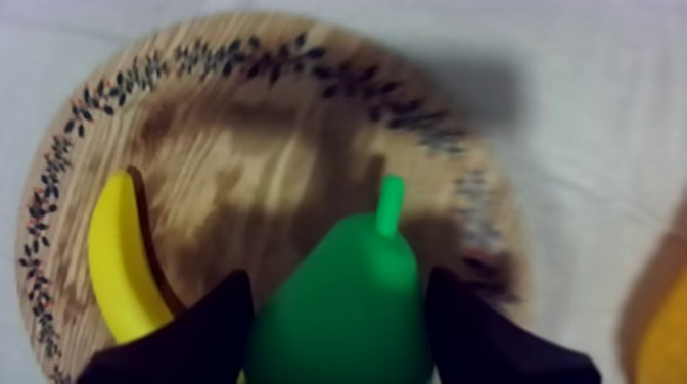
[request] In the actual world, the banana seen at 113,260 is how far from the spot at 210,245 in m? It may not be in the frame, in which case answer "N/A".
[reply] 0.050
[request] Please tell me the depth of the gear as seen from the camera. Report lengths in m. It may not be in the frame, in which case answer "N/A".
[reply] N/A
[request] Is there a round wooden board in view?
[reply] yes
